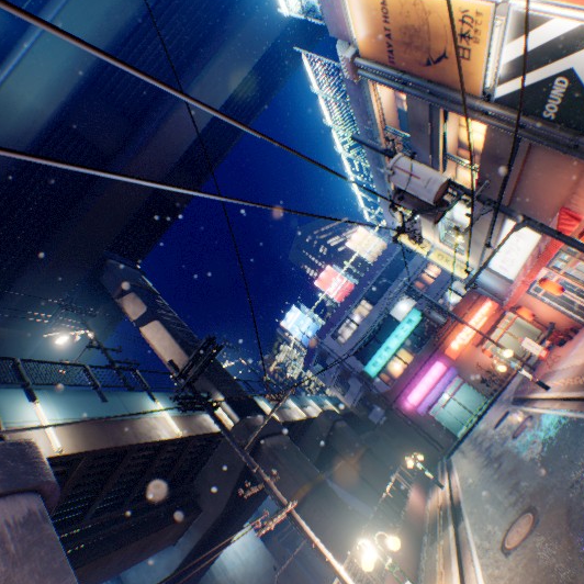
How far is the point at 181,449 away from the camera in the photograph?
15554 millimetres

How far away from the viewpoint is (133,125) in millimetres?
21675

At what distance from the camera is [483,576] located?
8724 millimetres

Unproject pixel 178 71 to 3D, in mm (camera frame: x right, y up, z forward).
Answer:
(-7124, 13853, 21995)

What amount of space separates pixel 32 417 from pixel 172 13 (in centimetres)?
2181

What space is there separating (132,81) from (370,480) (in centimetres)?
3178

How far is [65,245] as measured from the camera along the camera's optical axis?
2188 centimetres

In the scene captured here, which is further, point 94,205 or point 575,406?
point 94,205

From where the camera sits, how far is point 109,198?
22.0m

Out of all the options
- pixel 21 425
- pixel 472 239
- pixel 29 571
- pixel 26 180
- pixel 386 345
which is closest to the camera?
pixel 29 571

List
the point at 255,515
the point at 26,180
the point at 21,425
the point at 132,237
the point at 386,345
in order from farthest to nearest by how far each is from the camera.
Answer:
1. the point at 386,345
2. the point at 255,515
3. the point at 132,237
4. the point at 26,180
5. the point at 21,425

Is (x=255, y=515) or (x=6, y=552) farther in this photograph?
(x=255, y=515)

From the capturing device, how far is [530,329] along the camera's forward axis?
32258 mm

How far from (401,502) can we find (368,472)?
297 centimetres

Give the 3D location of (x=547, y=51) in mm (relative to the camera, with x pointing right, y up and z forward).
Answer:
(5450, 5141, 7321)

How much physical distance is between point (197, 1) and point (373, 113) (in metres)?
14.4

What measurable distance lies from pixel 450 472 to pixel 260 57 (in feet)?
98.6

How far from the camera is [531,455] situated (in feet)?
38.7

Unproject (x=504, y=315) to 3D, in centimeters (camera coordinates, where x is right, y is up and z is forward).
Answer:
(1913, -211, 3130)

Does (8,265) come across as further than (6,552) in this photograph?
Yes

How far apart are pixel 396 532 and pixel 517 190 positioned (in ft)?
46.5

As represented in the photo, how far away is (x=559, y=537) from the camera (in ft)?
23.2

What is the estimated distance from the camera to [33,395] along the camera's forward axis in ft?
35.4
